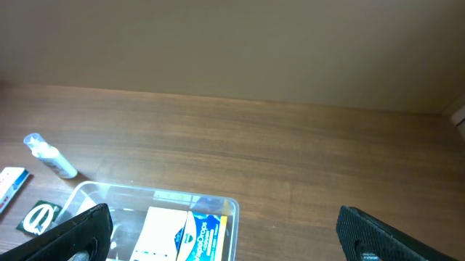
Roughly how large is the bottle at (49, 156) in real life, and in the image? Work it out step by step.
Actual size ~ 13.6 cm
Opposite edges: (27, 136), (73, 177)
Size in the image = sqrt((73 - 27)**2 + (177 - 136)**2) = 62 px
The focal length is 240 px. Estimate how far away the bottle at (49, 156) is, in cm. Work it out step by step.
Depth = focal length * actual size / size in the image = 240 * 13.6 / 62 = 52.6 cm
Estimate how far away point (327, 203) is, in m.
0.53
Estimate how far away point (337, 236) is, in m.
0.48
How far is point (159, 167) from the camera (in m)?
0.59
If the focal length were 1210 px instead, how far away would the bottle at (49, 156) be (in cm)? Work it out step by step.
Depth = focal length * actual size / size in the image = 1210 * 13.6 / 62 = 265.4 cm
